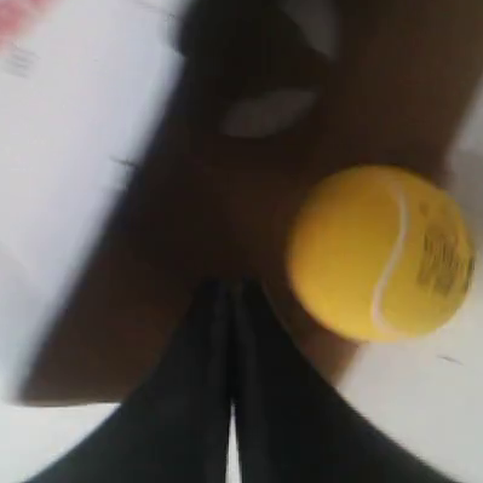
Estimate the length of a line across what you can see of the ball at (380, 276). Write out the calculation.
Physical span ≈ 5.4 cm
Opposite edges: (380, 166), (380, 341)
Span in the image = 341 - 166 = 175 px
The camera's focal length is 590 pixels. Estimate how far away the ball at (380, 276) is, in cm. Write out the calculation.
Distance from the camera = focal length · physical span / span in the image = 590 · 5.4 / 175 = 18.2 cm
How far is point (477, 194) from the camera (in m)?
0.222
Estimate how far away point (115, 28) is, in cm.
15.3
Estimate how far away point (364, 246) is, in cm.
17.5
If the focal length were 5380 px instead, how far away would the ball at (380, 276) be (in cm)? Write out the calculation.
Distance from the camera = focal length · physical span / span in the image = 5380 · 5.4 / 175 = 166.0 cm
